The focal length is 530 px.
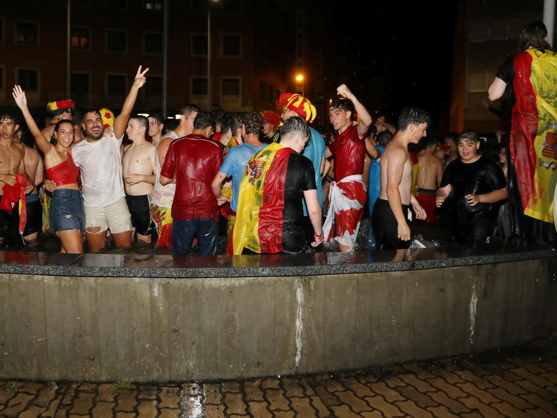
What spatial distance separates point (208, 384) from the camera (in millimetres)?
4121

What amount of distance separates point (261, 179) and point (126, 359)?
5.92 ft

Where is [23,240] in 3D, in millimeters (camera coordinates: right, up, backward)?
(-3249, -401, -6758)

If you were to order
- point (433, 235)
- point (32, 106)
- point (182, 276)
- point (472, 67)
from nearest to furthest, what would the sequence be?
point (182, 276)
point (433, 235)
point (472, 67)
point (32, 106)

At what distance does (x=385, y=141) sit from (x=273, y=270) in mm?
5134

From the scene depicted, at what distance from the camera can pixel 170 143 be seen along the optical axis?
6.11 m

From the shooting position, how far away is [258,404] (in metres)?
3.80

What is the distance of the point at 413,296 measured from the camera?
445 centimetres

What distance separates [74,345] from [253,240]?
5.48ft

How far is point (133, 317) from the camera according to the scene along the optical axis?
13.2ft

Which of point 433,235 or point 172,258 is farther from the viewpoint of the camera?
point 433,235

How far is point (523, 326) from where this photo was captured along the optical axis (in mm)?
5098

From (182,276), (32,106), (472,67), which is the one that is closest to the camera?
(182,276)

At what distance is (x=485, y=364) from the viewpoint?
4.66 m

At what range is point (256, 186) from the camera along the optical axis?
4.59 metres

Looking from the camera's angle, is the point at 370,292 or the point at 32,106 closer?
the point at 370,292

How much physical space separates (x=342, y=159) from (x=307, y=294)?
8.26 ft

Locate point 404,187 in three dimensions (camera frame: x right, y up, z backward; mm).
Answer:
(1281, 215, -5429)

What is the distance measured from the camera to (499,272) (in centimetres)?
484

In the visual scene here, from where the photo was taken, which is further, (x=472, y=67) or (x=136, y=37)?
(x=136, y=37)

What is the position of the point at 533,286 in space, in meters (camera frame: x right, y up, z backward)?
(2.43, -0.74, -5.11)

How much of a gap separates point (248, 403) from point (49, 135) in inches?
247

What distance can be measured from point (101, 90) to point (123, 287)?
1632 inches
